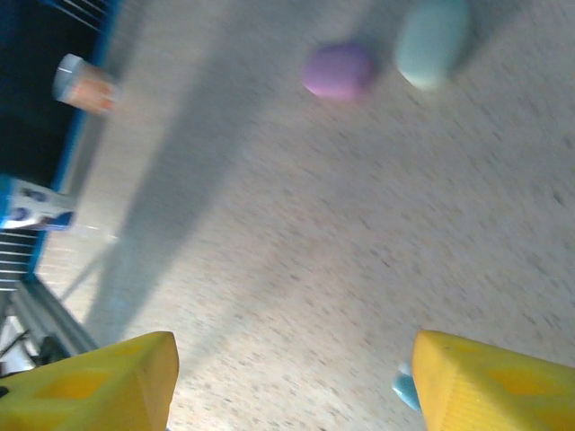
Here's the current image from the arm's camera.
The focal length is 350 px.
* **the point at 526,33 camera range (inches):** 8
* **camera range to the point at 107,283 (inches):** 19
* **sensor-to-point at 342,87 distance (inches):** 11
